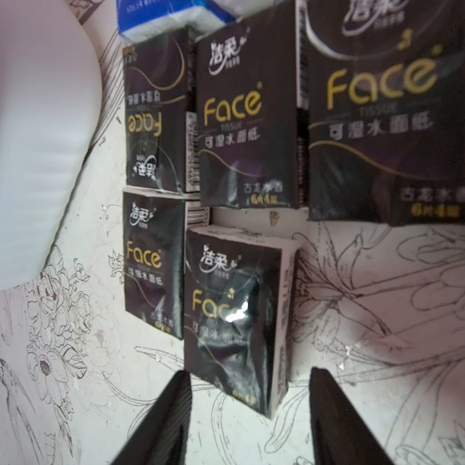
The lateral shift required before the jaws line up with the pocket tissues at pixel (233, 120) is 0.007 m left.
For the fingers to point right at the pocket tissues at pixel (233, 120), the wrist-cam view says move up.
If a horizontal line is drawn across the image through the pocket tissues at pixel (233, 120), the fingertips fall below it.
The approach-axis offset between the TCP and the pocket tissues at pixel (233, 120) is 0.046 m.
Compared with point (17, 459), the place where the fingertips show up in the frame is higher.
